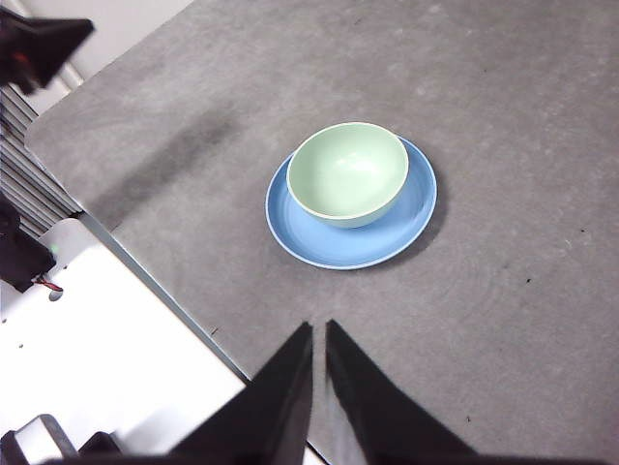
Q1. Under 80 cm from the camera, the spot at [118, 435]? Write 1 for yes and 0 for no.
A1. 1

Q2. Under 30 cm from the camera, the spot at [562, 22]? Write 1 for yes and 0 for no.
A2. 0

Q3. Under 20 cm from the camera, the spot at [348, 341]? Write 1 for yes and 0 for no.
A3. 1

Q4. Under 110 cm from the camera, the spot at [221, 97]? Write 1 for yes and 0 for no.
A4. 1

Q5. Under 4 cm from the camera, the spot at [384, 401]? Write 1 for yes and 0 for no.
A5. 0

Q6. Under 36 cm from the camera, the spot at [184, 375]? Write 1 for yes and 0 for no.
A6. 0

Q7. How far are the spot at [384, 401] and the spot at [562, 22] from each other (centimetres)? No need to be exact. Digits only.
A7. 70

